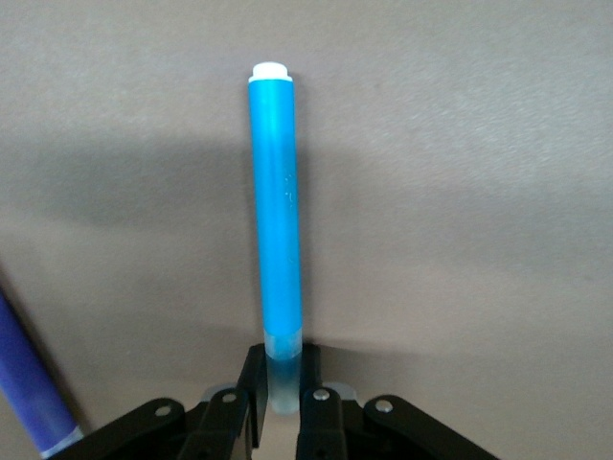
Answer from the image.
The point at (369, 35) is less than 80 mm from camera, true? (Y/N) N.
The bright blue felt-tip marker at (277, 231): less than 86 mm from camera? (Y/N) N.
